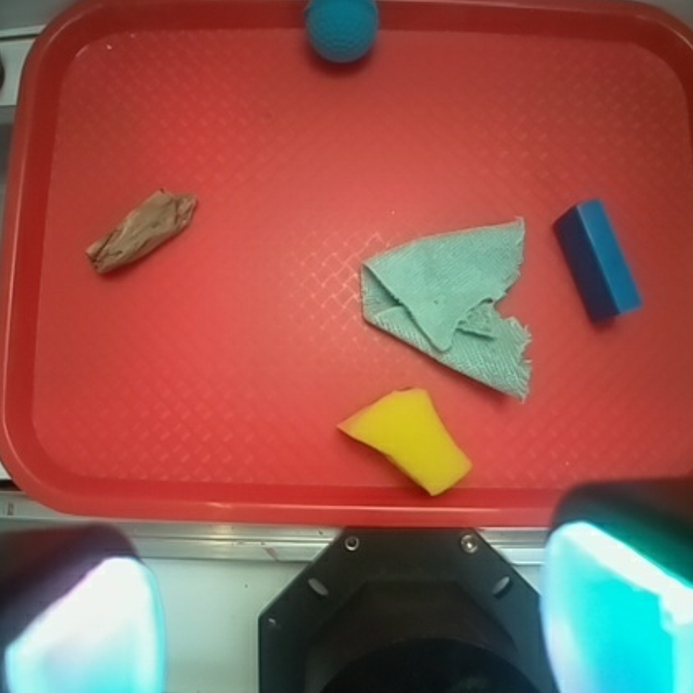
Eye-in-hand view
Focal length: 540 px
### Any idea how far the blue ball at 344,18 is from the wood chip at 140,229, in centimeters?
About 15.3 cm.

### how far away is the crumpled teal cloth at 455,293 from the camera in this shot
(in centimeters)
About 27.9 cm.

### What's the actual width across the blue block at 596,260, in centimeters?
About 2.8 cm.

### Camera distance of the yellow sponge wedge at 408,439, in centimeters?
About 25.7 cm.

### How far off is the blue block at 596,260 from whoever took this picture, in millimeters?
About 272 mm.

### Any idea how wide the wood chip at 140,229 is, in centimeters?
About 2.2 cm.

